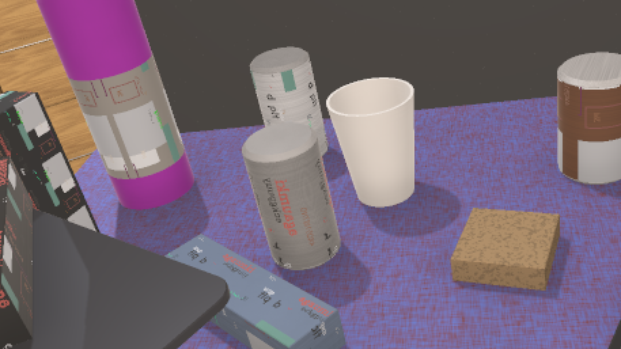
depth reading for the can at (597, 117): 63.6 centimeters
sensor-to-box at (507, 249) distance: 58.0 centimeters
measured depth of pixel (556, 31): 100.5 centimeters
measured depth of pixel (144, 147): 77.8 centimeters
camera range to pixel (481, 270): 57.8 centimeters
